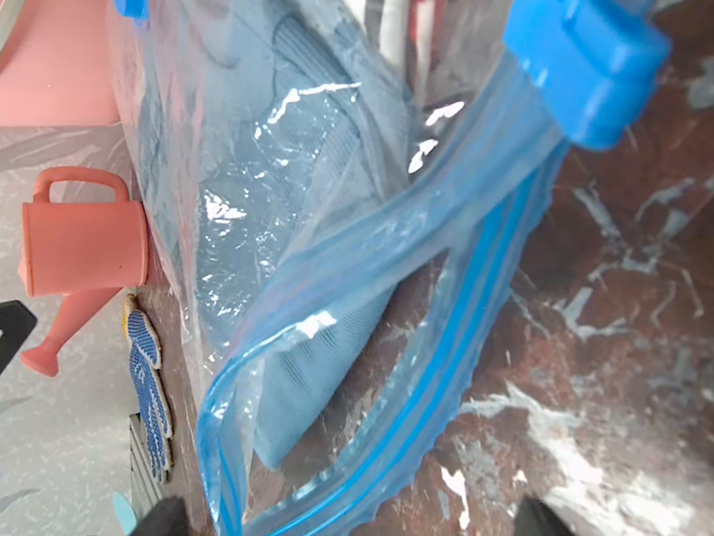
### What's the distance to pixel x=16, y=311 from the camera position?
Pixel x=16, y=311 sits 0.238 metres from the camera.

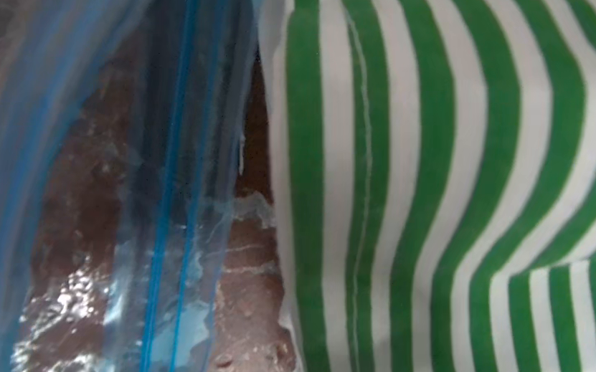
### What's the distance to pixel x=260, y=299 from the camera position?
Pixel x=260, y=299 sits 0.147 metres from the camera.

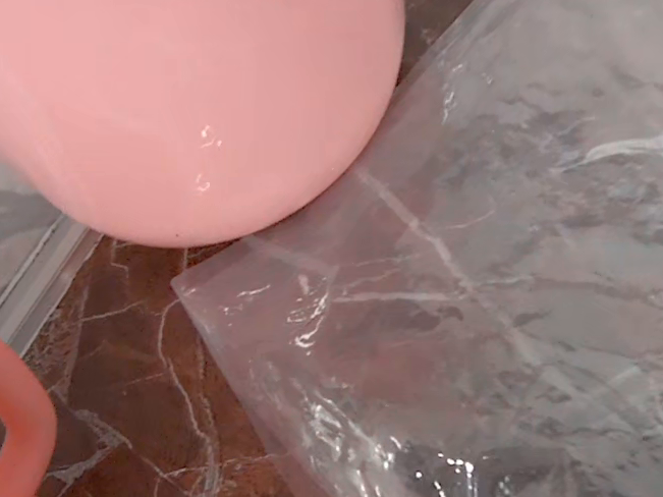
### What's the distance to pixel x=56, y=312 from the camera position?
Pixel x=56, y=312 sits 0.287 metres from the camera.

